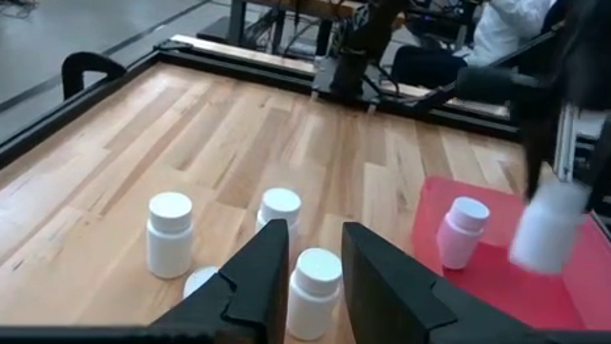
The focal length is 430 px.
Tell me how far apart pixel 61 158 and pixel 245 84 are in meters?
0.376

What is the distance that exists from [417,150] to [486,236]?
21.4cm

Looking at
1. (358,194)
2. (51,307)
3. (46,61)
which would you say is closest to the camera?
(51,307)

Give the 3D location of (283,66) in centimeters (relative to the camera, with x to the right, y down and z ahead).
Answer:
(-4.6, -21.5, 86.2)

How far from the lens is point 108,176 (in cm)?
48.0

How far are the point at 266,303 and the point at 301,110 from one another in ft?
2.238

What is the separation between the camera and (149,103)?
2.138 feet

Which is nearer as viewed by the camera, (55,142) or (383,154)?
(55,142)

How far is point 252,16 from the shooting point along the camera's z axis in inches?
81.55

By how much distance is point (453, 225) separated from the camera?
44.1 cm

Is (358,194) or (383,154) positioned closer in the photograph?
(358,194)

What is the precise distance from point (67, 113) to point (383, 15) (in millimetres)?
486

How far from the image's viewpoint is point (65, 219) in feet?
1.346

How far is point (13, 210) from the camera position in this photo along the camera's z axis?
40.6cm

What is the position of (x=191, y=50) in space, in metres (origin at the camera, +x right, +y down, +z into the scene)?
(-0.230, -0.244, 0.839)

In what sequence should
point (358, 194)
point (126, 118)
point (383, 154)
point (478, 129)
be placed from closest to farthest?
point (358, 194) → point (126, 118) → point (383, 154) → point (478, 129)

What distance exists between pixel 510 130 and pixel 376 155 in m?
0.308

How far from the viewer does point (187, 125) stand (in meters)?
0.619

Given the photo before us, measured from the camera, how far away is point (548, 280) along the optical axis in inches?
18.90

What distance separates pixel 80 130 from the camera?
0.548 meters

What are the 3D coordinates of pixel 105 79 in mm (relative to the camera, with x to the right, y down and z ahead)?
(-319, -148, 659)

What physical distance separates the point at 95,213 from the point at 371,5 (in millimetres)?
506
